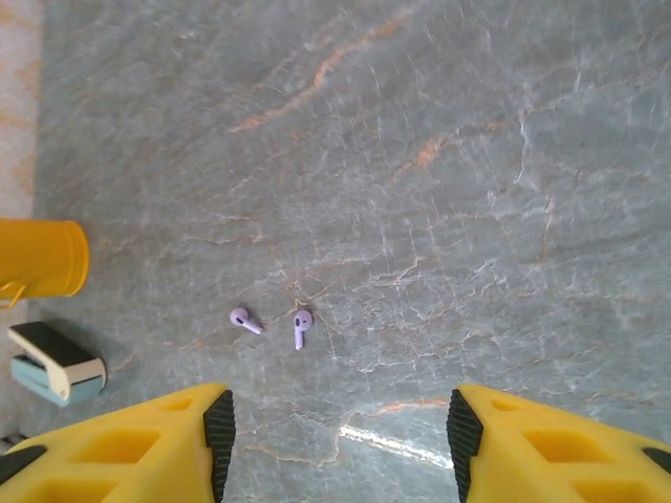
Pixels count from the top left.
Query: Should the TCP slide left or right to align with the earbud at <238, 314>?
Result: left
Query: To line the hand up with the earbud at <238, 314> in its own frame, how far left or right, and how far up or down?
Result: 8.6 centimetres left, 13.0 centimetres down
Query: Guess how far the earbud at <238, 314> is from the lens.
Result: 34.7 centimetres
